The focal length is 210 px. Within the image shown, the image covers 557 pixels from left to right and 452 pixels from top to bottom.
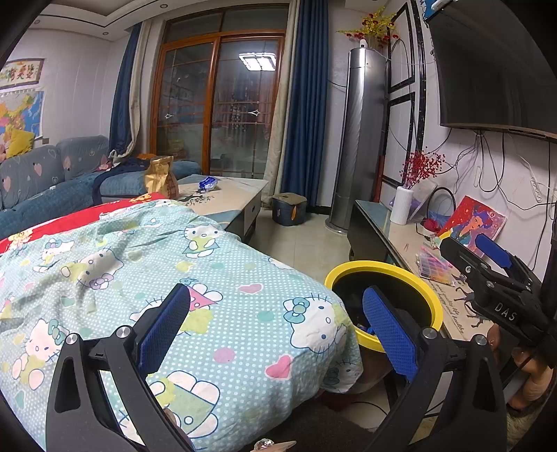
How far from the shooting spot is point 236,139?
236.2 centimetres

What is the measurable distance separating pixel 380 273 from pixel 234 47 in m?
2.779

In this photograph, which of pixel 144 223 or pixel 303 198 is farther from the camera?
pixel 303 198

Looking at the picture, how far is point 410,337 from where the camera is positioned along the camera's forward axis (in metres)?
0.061

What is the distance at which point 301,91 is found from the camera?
68.40 inches

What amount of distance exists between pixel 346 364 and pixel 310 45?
2.414 metres

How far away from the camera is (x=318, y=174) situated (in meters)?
2.080

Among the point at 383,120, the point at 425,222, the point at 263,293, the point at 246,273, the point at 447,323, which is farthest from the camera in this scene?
the point at 383,120

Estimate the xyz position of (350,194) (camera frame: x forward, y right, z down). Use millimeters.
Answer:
(1796, 647, -303)

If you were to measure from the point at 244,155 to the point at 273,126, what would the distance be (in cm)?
62.1

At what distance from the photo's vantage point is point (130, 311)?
209 millimetres

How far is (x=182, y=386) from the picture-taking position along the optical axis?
0.460 feet

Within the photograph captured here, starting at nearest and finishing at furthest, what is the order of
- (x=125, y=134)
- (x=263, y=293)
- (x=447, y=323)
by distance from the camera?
1. (x=263, y=293)
2. (x=447, y=323)
3. (x=125, y=134)

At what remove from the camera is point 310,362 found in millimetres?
199

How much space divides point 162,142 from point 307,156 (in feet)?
6.294

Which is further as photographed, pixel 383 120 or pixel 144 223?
pixel 383 120

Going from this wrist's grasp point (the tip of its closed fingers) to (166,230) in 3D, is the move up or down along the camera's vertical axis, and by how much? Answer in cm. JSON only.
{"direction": "up", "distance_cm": 3.0}

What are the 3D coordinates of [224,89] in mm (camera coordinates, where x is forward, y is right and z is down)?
(2110, -629, -1661)

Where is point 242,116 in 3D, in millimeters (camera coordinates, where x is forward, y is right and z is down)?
(2247, -401, -1313)

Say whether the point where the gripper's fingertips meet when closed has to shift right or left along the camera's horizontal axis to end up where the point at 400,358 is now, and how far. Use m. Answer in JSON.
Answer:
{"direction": "right", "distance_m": 0.049}

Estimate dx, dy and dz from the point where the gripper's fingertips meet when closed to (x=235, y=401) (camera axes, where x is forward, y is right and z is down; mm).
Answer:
(9, -36, 117)

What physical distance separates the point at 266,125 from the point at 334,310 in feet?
7.855

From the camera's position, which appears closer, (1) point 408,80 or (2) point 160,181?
(2) point 160,181

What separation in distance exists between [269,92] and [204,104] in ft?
2.548

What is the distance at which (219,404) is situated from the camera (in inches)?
5.21

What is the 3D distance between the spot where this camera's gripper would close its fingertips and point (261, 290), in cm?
16.6

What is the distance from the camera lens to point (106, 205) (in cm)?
52.9
